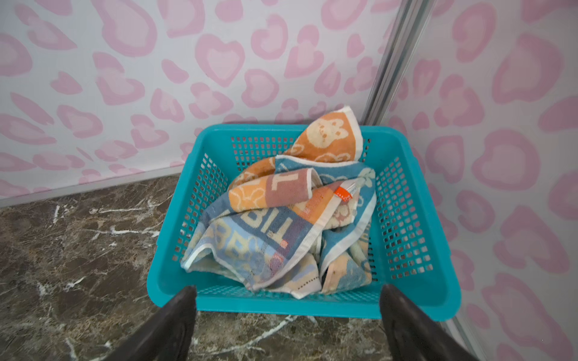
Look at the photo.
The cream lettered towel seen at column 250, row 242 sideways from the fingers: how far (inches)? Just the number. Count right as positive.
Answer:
-2.1
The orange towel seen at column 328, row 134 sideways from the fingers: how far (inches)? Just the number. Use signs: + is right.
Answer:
2.8
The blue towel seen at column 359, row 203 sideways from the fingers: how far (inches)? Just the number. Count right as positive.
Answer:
4.9
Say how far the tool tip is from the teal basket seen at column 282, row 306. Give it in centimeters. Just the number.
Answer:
14.1
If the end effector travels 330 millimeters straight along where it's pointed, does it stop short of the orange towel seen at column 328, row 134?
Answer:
Nope
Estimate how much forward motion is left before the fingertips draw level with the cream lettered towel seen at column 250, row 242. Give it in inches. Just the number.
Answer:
6.8
